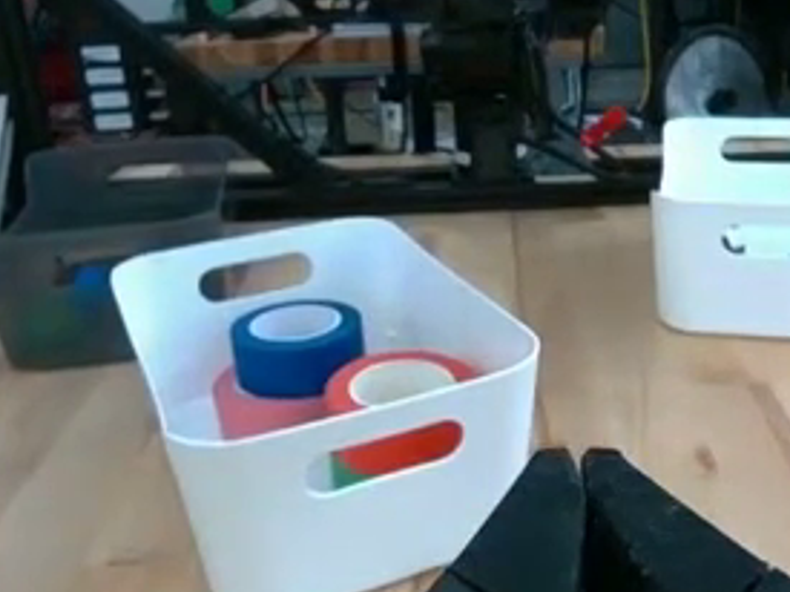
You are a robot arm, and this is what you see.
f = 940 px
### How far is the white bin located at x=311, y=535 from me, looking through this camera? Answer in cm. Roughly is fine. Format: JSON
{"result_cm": 32}

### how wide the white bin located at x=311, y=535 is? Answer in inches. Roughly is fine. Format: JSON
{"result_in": 5}

